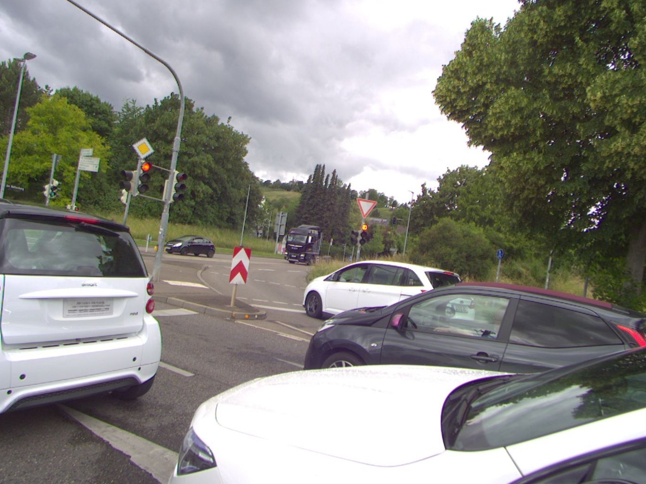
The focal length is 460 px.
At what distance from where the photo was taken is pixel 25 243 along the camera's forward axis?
10.2 feet

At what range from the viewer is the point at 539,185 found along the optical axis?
1070 cm

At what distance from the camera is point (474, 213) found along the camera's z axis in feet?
112

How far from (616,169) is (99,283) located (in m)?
10.3

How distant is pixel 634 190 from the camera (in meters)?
9.39

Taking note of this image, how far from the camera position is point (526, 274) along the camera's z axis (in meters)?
28.4

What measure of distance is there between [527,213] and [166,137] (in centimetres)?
5274

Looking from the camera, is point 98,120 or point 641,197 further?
point 98,120

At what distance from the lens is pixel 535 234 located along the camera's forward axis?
42.2 ft

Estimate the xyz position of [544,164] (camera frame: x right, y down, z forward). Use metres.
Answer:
(4.80, -1.63, 10.12)

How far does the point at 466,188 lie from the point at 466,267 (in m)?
18.0

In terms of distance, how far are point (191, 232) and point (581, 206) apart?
49288mm

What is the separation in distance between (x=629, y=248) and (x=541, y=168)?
12.1 ft

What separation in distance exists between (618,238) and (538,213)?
7.55ft

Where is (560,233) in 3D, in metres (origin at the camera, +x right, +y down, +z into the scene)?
(6.48, -0.21, 12.72)

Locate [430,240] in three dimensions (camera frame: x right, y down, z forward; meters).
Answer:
(6.46, -0.11, 28.01)

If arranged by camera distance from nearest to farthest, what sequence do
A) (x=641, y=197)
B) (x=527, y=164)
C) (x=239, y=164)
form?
(x=641, y=197) < (x=527, y=164) < (x=239, y=164)

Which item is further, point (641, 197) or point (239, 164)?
point (239, 164)

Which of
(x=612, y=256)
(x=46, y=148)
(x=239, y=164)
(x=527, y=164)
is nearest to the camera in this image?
(x=527, y=164)

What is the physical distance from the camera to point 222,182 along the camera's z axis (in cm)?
6205

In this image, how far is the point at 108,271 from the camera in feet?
11.4

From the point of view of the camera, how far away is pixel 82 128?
5265 cm

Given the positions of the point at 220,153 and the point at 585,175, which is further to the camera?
the point at 220,153
